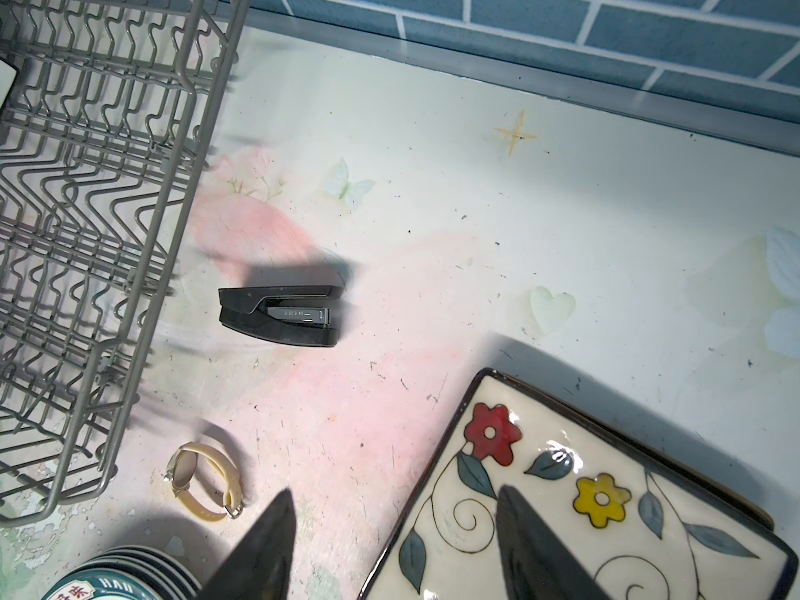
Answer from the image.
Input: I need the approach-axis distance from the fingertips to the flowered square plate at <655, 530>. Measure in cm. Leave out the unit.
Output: 7.6
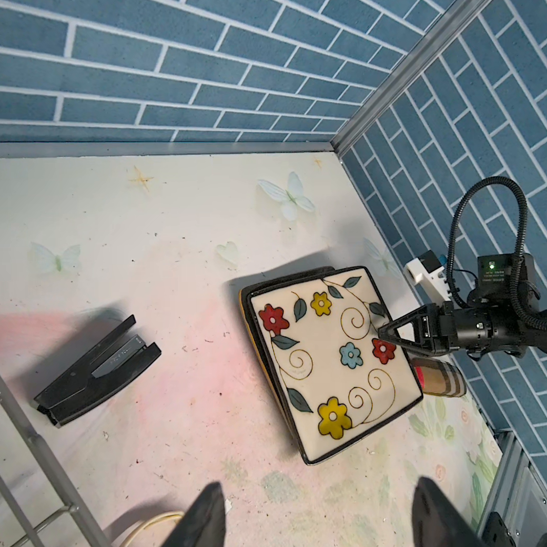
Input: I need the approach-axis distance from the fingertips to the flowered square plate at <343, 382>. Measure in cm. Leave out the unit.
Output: 30.4
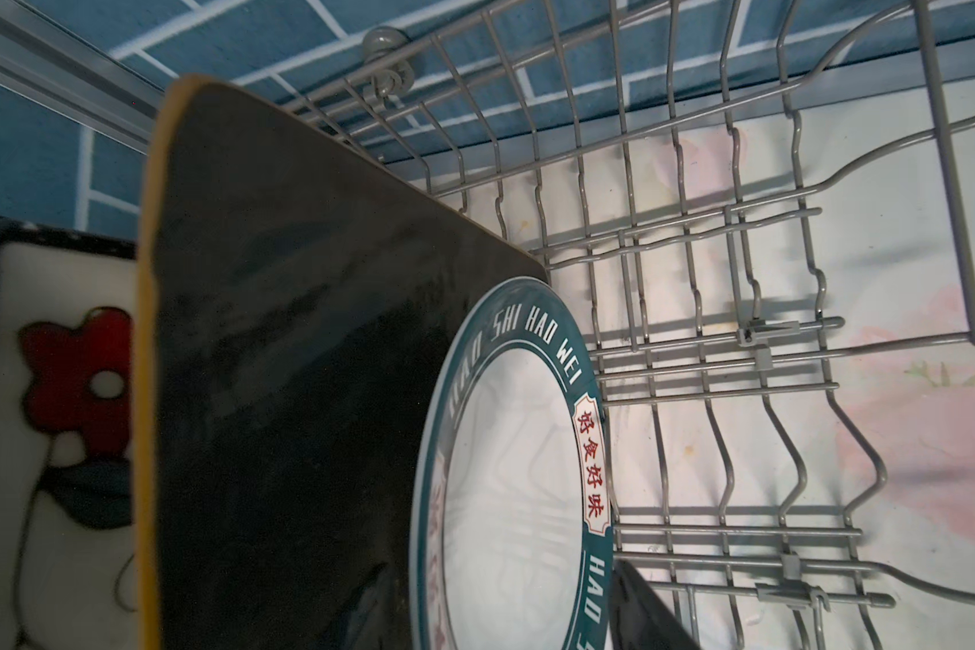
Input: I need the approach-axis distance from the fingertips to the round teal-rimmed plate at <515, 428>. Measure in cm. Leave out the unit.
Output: 7.1
